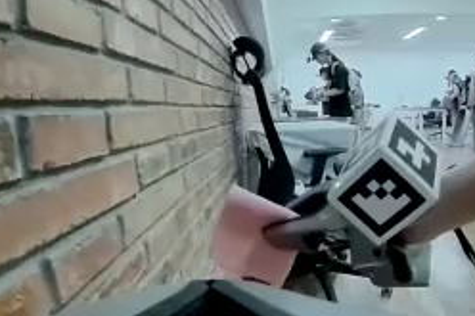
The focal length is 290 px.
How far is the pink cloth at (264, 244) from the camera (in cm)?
35.9
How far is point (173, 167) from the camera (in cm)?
51.0
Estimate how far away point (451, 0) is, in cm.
292.6
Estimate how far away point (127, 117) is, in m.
0.36
